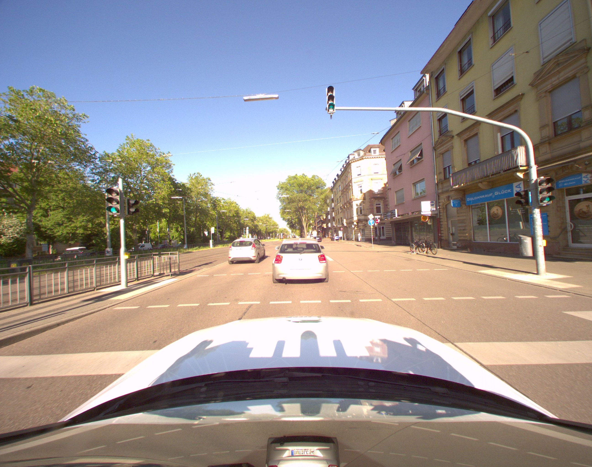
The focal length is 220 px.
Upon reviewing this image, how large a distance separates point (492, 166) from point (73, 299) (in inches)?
711

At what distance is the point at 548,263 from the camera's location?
855 cm

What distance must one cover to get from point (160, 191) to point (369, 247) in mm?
32724

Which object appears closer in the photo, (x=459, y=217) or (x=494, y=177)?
(x=494, y=177)

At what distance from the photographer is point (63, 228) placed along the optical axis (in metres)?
39.0

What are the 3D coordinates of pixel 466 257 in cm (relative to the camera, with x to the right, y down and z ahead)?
(872, 132, 1165)

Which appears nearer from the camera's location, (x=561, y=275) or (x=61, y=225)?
(x=561, y=275)

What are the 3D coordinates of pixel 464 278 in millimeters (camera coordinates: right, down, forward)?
(5275, 1474, 7089)

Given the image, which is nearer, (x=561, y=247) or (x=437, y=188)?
(x=561, y=247)

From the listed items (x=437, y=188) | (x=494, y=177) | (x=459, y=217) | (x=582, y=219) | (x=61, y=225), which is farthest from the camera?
(x=61, y=225)

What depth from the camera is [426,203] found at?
58.0 ft

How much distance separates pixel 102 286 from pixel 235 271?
14.2 feet

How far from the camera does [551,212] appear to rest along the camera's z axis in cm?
996

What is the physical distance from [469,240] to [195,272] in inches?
657

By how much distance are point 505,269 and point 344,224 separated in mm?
42122

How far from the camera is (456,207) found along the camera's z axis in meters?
16.0

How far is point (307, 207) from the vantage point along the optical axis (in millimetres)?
63133

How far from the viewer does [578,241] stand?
966 cm

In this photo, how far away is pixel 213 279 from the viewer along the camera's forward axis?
7971 mm

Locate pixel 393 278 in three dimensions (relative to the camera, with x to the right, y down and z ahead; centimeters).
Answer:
(313, 152, 742)

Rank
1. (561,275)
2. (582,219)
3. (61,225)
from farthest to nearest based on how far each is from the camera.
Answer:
1. (61,225)
2. (582,219)
3. (561,275)

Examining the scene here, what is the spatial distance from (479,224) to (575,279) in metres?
10.4

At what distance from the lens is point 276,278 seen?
6349mm
